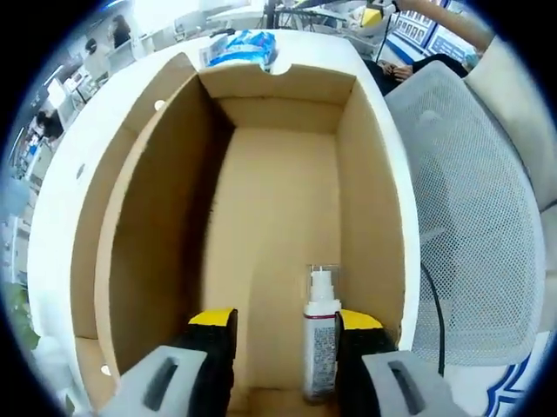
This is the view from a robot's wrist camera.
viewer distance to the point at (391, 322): 8 centimeters.
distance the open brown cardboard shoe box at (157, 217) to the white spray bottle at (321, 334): 15 centimeters.
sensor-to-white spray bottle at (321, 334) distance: 11 centimeters.
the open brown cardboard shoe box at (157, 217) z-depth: 11 centimeters.
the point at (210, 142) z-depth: 17 centimeters.
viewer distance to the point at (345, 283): 14 centimeters.
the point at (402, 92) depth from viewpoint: 22 centimeters.
